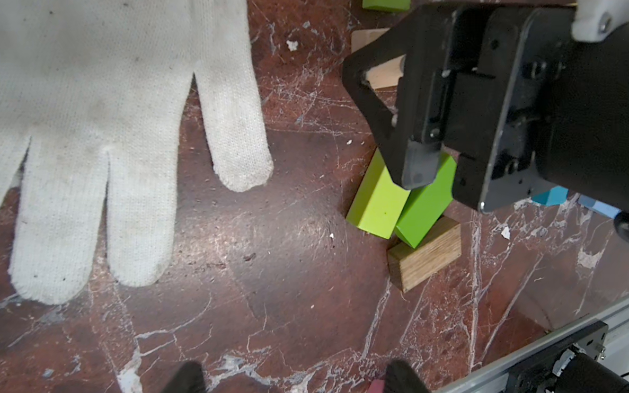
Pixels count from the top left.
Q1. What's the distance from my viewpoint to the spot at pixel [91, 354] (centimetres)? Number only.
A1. 18.1

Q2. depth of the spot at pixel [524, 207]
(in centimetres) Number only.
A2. 34.3

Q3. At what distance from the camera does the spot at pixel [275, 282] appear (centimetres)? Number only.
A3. 22.5

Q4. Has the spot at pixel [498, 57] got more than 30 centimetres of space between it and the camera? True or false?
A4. False

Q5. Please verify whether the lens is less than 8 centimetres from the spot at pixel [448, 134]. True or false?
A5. False

